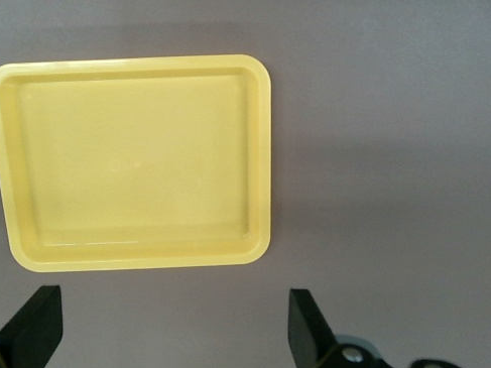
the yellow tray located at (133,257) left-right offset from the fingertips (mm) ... left 80
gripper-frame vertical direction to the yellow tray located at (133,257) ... down
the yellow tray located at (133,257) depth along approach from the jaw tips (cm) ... 34.0
